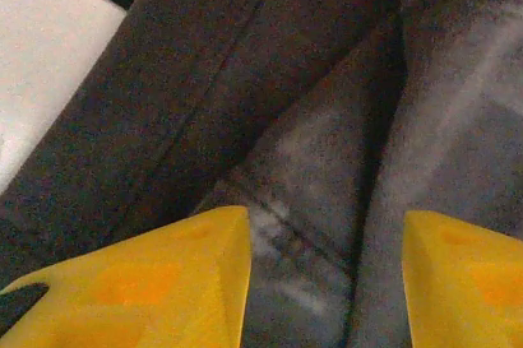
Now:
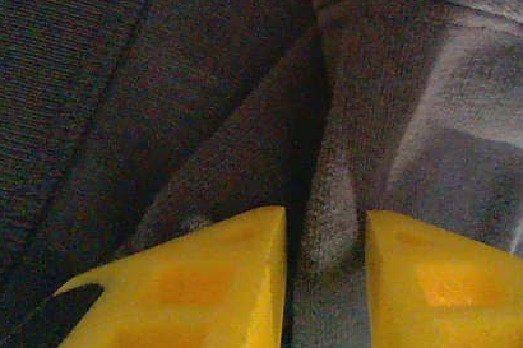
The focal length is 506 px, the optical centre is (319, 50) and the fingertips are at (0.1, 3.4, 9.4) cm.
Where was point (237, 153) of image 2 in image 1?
[327, 103]
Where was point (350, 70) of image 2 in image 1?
[423, 45]
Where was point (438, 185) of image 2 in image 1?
[485, 150]
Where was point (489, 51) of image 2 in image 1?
out of view
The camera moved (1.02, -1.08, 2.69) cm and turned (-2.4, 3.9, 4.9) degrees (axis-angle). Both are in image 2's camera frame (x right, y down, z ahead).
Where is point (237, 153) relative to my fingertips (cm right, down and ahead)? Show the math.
Same point in image 1: (327, 103)
Lens distortion: small
Corrected for the turn = (327, 103) rotated by (2.4, -3.9, -4.9) degrees = (296, 82)
Shift in y = 82 - 153 = -71 px
Pixels from centre = 82 - 50 = 32 px
Depth = (focal length * move down - pixels from centre * move ahead) / shift = (506 * (-1.08) - 32 * 2.69) / (-71) = (-546.48 - 86.08) / (-71) = -632.56 / (-71) = 8.9 cm
Right of the camera = (x - centre x) * depth / focal length = (237 - 319) * 8.9 / 506 = -1.4 cm
Down from the camera = (y - centre y) * depth / focal length = (153 - 50) * 8.9 / 506 = 1.8 cm
Offset = (right, down, depth) - fingertips = (-1.4, 1.8, 8.9) - (0.1, 3.4, 9.4) = (-1.5, -1.6, -0.5) cm
Is that point where the fingertips would close? maybe
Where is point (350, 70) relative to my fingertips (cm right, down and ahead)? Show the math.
Same point in image 1: (423, 45)
Lens distortion: small
Corrected for the turn = (423, 45) rotated by (2.4, -3.9, -4.9) degrees = (386, 17)
Shift in y = 17 - 70 = -53 px
Pixels from centre = 17 - 50 = -33 px
Depth = (focal length * move down - pixels from centre * move ahead) / shift = (506 * (-1.08) - (-33) * 2.69) / (-53) = (-546.48 - (-88.77)) / (-53) = -457.71 / (-53) = 8.6 cm
Right of the camera = (x - centre x) * depth / focal length = (350 - 319) * 8.6 / 506 = 0.5 cm
Down from the camera = (y - centre y) * depth / focal length = (70 - 50) * 8.6 / 506 = 0.3 cm
Offset = (right, down, depth) - fingertips = (0.5, 0.3, 8.6) - (0.1, 3.4, 9.4) = (0.4, -3.1, -0.8) cm
Is that point where the fingertips would close? no
